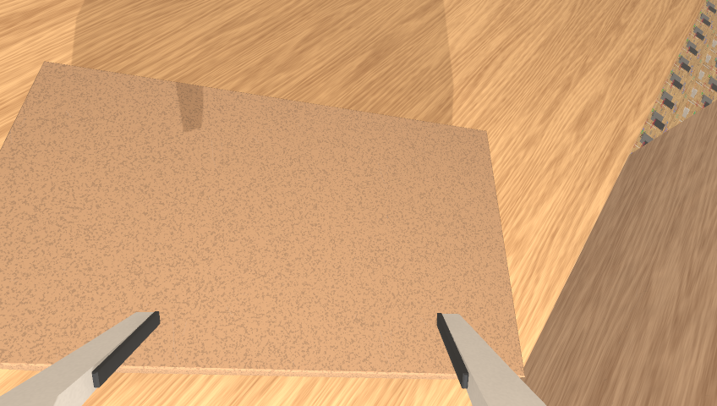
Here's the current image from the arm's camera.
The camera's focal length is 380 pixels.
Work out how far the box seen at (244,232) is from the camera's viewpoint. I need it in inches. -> 7.1 inches
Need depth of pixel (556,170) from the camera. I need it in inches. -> 14.8 inches
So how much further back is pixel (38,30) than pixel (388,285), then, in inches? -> 5.1 inches
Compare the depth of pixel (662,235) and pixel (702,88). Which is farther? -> pixel (702,88)
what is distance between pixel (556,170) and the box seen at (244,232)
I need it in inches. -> 12.6 inches
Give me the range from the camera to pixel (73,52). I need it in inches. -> 12.3 inches
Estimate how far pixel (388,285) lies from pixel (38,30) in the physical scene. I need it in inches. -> 14.0 inches
